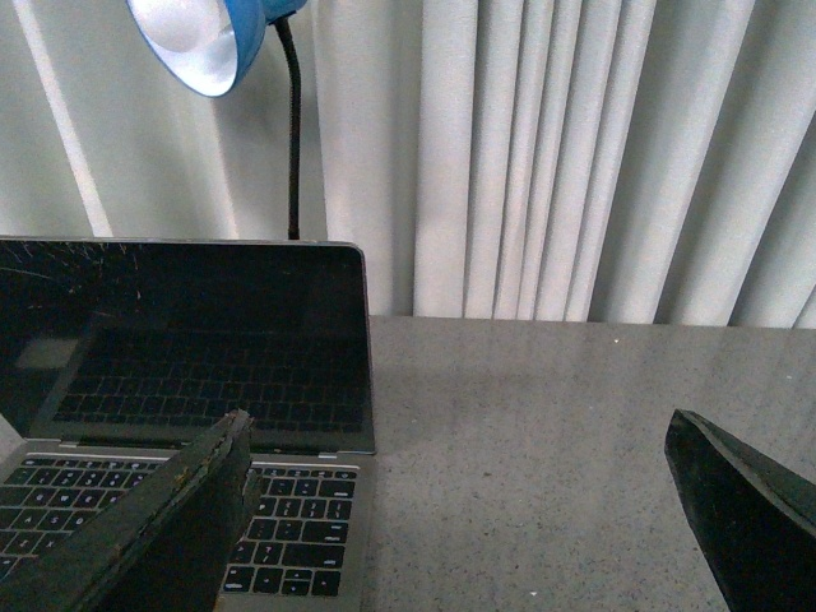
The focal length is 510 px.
Along the gripper's pointing direction, the lamp at (205,41) lies ahead of the fingertips by 32.4 cm.
The TCP, moving up or down in the tool frame to center on the lamp at (205,41), needs to go 5.8 cm up.
The lateral offset of the lamp at (205,41) from the gripper fingertips is 15.1 cm to the left.
